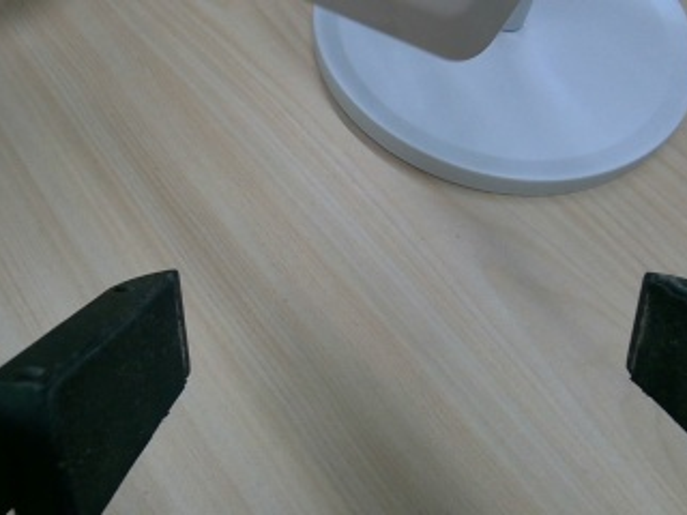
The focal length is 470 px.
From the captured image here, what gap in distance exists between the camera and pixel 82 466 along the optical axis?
6.3 cm

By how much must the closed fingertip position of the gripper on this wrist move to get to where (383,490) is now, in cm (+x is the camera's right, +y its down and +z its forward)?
(0.0, 7.9, 5.8)

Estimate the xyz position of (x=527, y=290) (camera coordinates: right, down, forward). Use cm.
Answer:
(8.0, 1.5, 20.0)

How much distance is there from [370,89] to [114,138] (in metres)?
0.125

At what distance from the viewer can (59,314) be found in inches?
7.61

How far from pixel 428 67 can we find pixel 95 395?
220mm

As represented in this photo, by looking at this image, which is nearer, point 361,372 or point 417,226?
point 361,372

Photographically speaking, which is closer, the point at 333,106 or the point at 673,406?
the point at 673,406

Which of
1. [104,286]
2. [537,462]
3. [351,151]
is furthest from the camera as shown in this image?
[351,151]

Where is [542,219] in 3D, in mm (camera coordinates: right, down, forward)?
(93, -18, 213)

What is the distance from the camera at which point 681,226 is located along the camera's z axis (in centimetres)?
21.3

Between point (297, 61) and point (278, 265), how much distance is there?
11.6cm

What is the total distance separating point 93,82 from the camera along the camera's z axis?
24.0 cm

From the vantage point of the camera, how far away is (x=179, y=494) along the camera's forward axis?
169 millimetres

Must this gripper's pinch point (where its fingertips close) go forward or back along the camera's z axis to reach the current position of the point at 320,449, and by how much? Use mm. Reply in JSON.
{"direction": "forward", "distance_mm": 63}

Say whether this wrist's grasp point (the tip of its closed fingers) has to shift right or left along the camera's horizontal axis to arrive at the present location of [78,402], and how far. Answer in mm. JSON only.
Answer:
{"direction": "left", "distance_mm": 49}

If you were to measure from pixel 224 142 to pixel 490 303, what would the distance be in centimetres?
14.5

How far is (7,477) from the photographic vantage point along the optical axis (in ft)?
0.196

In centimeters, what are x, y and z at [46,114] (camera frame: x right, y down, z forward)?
(-14.4, -6.9, 23.2)

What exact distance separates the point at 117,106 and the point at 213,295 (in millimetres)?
113

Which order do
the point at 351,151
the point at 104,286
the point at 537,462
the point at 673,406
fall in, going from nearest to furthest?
the point at 673,406
the point at 537,462
the point at 104,286
the point at 351,151

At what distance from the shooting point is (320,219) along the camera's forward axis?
21.2cm

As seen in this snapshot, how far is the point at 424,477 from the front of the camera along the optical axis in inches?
6.75

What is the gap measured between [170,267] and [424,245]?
0.110 metres

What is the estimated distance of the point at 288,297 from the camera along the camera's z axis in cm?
19.8

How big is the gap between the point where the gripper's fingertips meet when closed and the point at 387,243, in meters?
0.097
